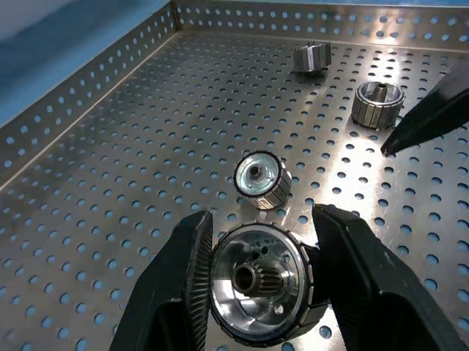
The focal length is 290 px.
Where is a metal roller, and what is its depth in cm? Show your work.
Location: (378, 100)
Edge pixels: (354, 99), (399, 110)
Size in pixels = √((399 - 354)² + (110 - 99)²) = 46 px
Real size ≈ 3.7 cm
Depth = focal length · real size / size in pixels = 290 · 3.7 / 46 = 23.3 cm
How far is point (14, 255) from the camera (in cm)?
22.0
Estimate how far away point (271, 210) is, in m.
0.210
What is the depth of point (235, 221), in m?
0.210
